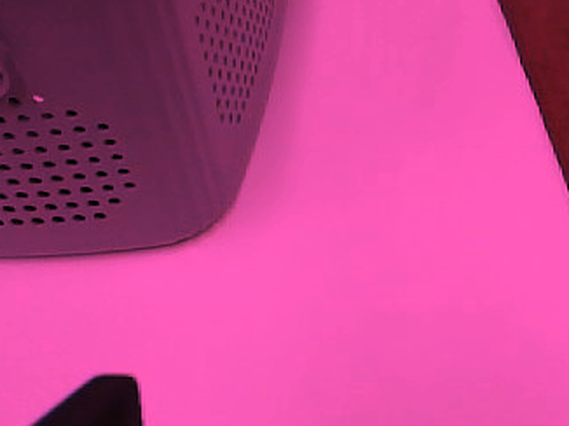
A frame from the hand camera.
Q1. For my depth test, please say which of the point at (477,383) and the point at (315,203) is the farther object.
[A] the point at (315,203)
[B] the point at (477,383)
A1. A

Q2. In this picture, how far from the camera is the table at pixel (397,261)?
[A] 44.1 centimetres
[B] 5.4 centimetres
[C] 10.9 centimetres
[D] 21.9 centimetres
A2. A

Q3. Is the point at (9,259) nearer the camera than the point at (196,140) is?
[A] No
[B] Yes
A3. A

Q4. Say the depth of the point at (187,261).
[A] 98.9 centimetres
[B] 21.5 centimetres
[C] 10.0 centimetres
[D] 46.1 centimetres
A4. D

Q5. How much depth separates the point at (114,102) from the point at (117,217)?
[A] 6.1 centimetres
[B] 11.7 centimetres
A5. A

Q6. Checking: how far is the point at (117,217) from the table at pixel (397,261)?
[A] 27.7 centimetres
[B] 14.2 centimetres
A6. B

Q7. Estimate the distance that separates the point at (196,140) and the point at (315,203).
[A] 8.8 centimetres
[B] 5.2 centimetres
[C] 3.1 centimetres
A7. A

